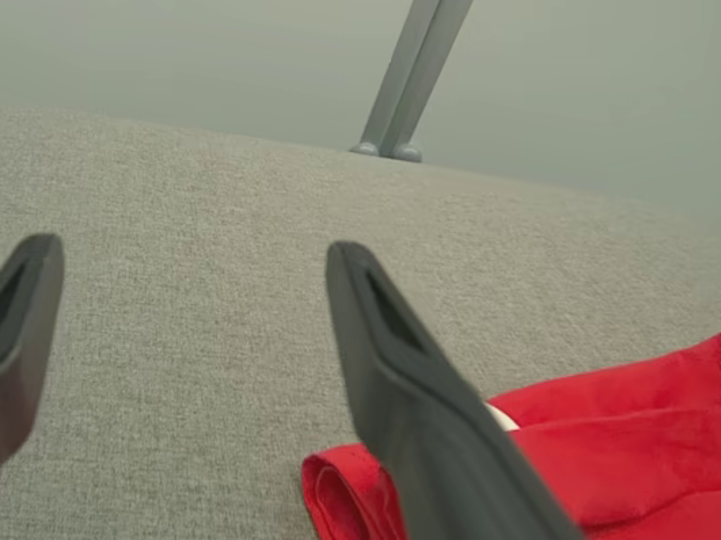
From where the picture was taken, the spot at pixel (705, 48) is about eighty-seven centimetres away.
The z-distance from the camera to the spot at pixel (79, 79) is sixty-five centimetres.
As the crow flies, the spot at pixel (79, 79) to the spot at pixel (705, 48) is seventy-one centimetres.
